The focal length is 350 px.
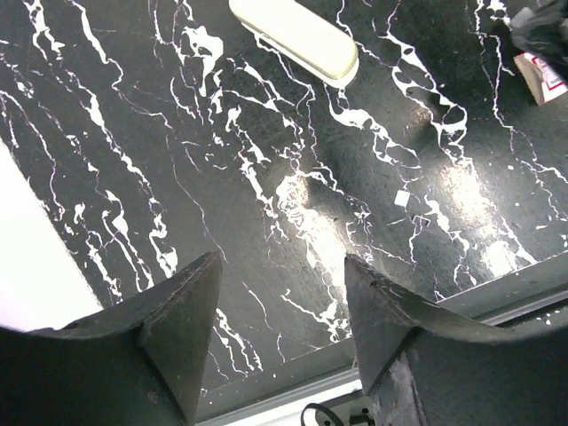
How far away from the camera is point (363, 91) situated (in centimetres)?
27.9

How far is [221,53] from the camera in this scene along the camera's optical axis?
29.5 cm

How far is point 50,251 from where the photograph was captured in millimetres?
368

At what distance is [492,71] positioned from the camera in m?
0.26

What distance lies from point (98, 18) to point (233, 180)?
0.19m

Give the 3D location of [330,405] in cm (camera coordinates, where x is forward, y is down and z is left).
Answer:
(33.4, 18.4, -4.4)

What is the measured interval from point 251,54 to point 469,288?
0.892ft

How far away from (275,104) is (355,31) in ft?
0.28

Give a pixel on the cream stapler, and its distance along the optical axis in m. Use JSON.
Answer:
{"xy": [297, 37], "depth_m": 0.237}

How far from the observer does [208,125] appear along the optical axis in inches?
12.17

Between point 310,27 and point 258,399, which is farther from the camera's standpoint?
point 258,399

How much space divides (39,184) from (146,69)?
0.17m

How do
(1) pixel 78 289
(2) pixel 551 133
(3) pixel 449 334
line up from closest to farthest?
1. (3) pixel 449 334
2. (2) pixel 551 133
3. (1) pixel 78 289

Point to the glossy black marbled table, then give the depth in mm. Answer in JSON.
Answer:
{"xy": [302, 200], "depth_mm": 306}

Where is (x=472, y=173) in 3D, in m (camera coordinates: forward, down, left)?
(0.276, -0.034, -0.150)

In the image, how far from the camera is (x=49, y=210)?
35.9cm

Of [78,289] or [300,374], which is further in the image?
[78,289]

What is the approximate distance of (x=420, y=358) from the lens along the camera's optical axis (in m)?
0.07

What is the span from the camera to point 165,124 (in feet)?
1.04
